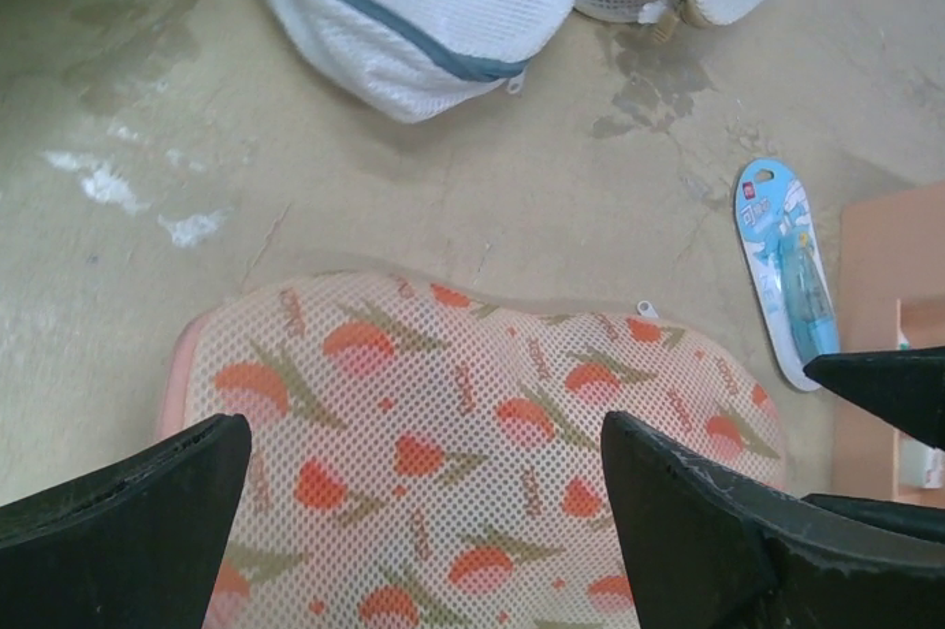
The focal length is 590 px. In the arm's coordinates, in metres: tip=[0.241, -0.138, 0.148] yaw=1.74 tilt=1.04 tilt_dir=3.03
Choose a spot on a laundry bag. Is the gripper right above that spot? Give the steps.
Laundry bag: at (417, 51)
Going straight down, the gripper lands at: (333, 416)
Error right in the picture ≈ 0.027 m
Error up in the picture ≈ 0.151 m
Picture right, in the arm's axes = (cos(yaw), sin(yaw)) = (cos(1.74), sin(1.74)) = (-0.168, 0.986)
Picture up, in the arm's axes = (-sin(yaw), cos(yaw)) = (-0.986, -0.168)
Move = error right × picture right + error up × picture up = 0.027 × (-0.168, 0.986) + 0.151 × (-0.986, -0.168) = (-0.153, 0.001) m
Target = tip + move = (0.241, -0.138) + (-0.153, 0.001) = (0.088, -0.137) m
Distance to move = √((-0.153)² + 0.001²) = 0.153 m
Lined up (within 0.02 m)? 0.153 ≥ 0.02, so no
